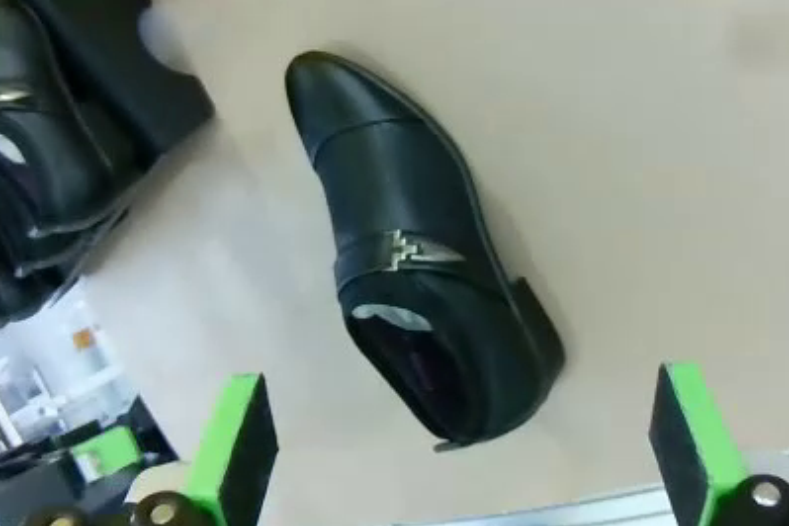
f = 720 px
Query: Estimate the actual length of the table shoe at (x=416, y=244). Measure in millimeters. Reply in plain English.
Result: At its longest, the table shoe at (x=416, y=244) measures roughly 273 millimeters.
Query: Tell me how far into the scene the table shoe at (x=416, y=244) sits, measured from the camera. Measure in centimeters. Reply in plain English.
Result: The estimated depth of the table shoe at (x=416, y=244) from the camera is 40.2 centimeters.
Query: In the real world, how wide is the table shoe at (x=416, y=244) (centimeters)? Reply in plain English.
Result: Measured across, the table shoe at (x=416, y=244) comes to 9.9 centimeters.
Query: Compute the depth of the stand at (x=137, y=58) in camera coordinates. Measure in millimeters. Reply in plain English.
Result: From the lens, the stand at (x=137, y=58) is about 545 millimeters away.
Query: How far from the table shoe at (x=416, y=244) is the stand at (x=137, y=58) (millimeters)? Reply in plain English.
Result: Measured point to point, the stand at (x=137, y=58) and the table shoe at (x=416, y=244) are 309 millimeters apart.
